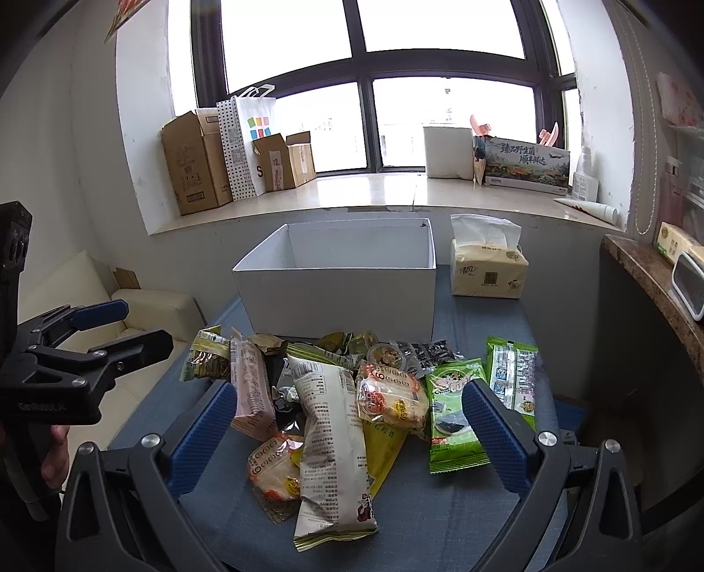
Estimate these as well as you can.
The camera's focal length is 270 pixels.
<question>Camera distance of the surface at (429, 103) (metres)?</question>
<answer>0.802 m.</answer>
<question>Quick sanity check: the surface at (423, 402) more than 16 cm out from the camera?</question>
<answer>Yes.</answer>
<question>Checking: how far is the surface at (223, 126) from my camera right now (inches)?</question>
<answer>28.8 in.</answer>
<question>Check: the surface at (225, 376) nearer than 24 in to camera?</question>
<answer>Yes.</answer>
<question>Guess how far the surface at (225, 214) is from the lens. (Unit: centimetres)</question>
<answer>72.6 cm.</answer>
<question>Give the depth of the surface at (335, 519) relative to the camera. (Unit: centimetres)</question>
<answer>15.7 cm.</answer>
